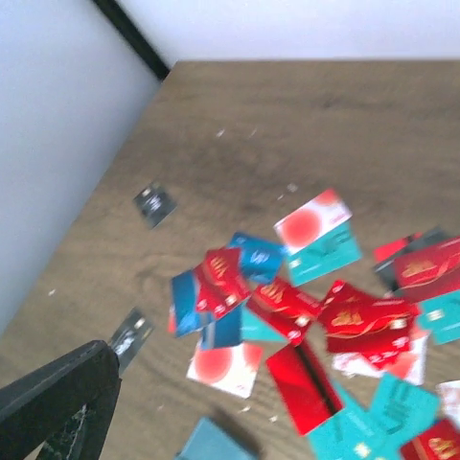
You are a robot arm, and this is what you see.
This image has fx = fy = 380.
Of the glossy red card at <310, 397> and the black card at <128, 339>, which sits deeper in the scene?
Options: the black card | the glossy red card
the black card
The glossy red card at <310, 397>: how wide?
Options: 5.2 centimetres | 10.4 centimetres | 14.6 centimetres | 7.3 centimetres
5.2 centimetres
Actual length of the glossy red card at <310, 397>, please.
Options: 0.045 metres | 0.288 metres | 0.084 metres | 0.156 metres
0.084 metres
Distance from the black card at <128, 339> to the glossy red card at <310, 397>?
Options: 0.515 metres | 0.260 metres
0.260 metres
